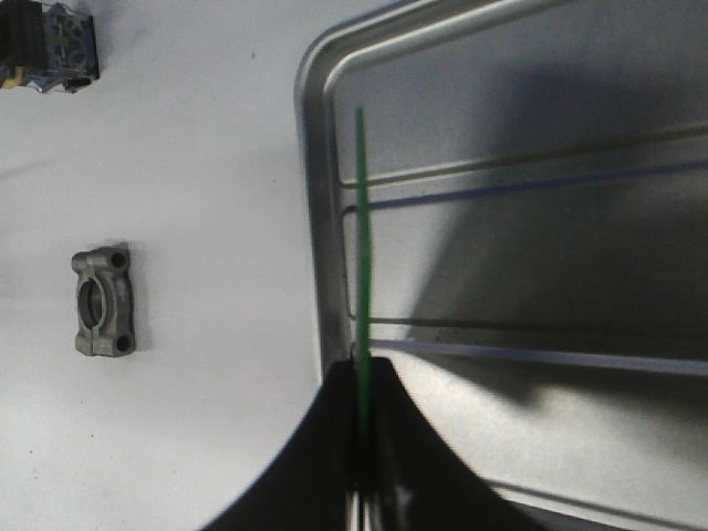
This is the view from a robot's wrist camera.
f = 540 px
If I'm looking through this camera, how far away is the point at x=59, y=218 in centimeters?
About 31.3 centimeters.
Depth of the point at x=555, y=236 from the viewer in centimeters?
The point at x=555, y=236 sits about 13.6 centimeters away.
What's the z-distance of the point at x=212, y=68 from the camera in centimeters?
Somewhere near 22.0 centimeters.
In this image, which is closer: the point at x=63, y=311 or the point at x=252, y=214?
Looks like the point at x=252, y=214.
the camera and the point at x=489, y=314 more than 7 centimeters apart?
Yes.
